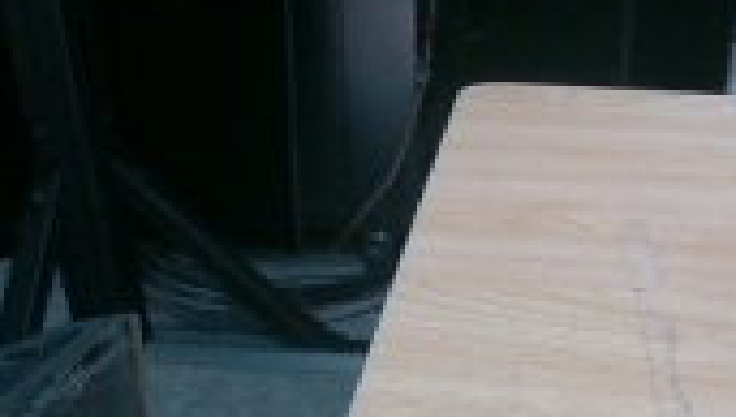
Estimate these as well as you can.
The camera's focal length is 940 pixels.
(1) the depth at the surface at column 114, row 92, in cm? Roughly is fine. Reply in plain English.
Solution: The surface at column 114, row 92 sits 149 centimeters from the camera.
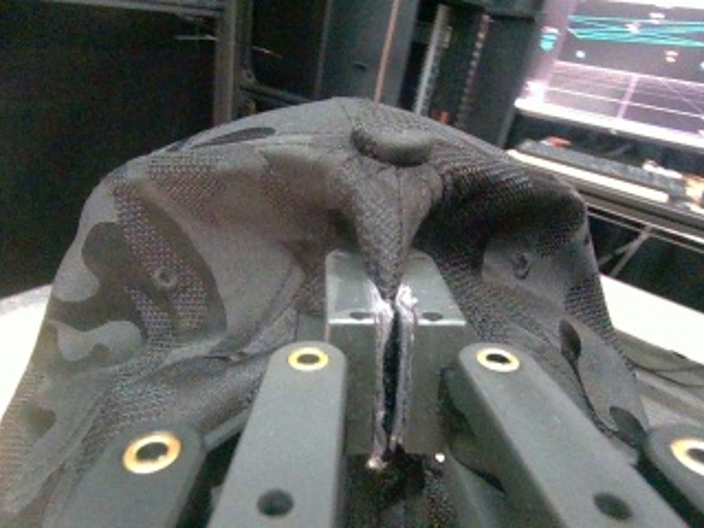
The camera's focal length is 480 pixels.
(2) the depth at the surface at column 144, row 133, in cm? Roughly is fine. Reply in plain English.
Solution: The surface at column 144, row 133 sits 147 centimeters from the camera.
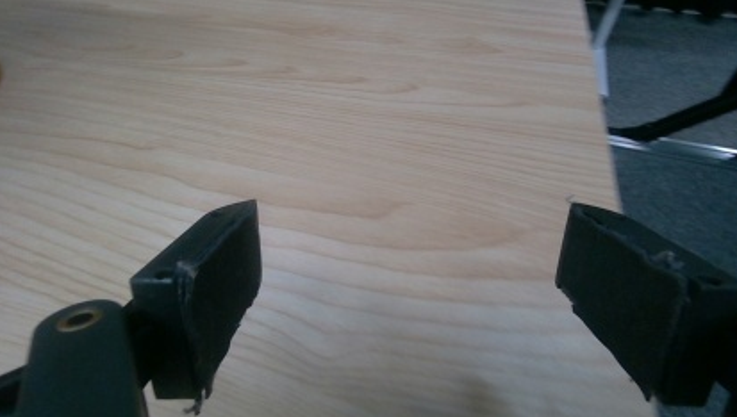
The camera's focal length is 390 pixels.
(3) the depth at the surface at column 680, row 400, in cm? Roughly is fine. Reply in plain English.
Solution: The surface at column 680, row 400 sits 7 centimeters from the camera.
